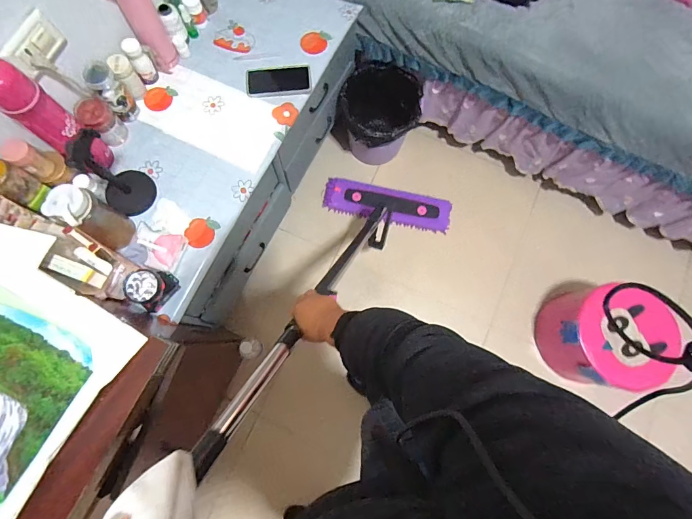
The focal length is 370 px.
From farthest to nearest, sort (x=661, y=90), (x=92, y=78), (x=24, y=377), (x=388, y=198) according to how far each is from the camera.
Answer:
(x=388, y=198), (x=661, y=90), (x=92, y=78), (x=24, y=377)

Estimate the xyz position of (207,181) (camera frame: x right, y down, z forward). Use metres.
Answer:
(-0.341, -0.191, 0.908)

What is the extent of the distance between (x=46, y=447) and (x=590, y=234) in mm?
1738

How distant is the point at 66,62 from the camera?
0.778 metres

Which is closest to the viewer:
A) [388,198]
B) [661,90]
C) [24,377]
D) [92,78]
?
[24,377]

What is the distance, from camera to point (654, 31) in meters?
1.003

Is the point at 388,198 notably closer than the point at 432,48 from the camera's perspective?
No

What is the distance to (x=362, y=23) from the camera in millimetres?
1127

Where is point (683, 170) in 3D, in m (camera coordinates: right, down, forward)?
(0.969, -0.255, 1.061)

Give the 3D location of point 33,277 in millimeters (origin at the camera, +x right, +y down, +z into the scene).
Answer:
(-525, 30, 621)

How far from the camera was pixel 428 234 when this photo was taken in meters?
1.418

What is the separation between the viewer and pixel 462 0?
1.017 metres

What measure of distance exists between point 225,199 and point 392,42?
0.724 metres

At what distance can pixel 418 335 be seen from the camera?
34.8cm

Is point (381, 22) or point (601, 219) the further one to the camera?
point (601, 219)

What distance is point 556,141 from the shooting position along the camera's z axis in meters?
1.181

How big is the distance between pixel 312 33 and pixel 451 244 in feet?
2.820

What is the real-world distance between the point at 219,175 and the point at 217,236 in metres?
0.153

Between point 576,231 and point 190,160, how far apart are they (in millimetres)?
1432

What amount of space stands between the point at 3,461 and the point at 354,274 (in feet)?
3.172

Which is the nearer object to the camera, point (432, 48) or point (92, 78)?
point (92, 78)

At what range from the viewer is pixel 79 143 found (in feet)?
2.155

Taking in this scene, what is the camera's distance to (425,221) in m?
1.412
